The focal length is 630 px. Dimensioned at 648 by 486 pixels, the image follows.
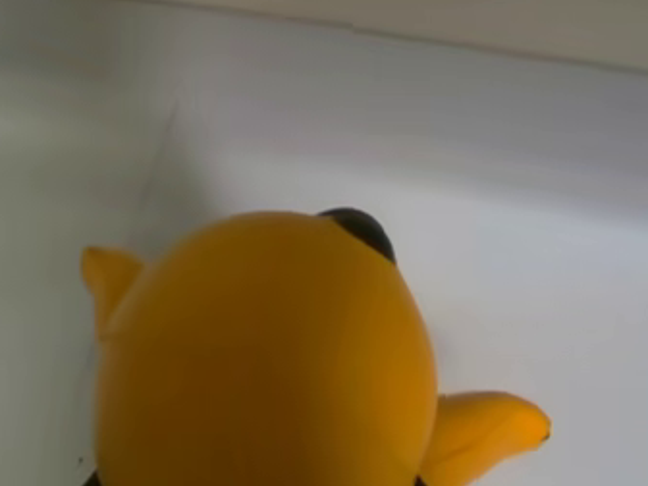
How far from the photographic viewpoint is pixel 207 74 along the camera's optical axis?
232 mm

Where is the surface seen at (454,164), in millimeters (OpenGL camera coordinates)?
(43, 27, -223)

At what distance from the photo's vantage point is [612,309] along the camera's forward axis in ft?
0.674

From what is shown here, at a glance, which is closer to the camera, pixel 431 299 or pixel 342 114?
pixel 431 299

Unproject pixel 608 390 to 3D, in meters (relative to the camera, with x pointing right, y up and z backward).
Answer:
(0.080, -0.042, -0.195)

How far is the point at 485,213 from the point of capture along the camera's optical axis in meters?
0.216

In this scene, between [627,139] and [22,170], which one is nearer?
[22,170]

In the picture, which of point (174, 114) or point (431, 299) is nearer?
point (431, 299)

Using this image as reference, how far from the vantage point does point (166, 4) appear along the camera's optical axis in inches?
9.65

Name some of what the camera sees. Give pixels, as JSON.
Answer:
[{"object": "yellow plush", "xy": [265, 396]}]

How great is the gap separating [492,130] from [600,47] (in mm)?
47

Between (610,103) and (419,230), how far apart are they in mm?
86

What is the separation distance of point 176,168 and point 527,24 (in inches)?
5.16

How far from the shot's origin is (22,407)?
0.177m

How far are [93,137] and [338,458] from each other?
0.590ft

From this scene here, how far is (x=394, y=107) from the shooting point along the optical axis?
0.231 metres

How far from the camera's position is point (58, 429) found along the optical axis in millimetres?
176

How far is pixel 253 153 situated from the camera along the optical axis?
0.721 ft
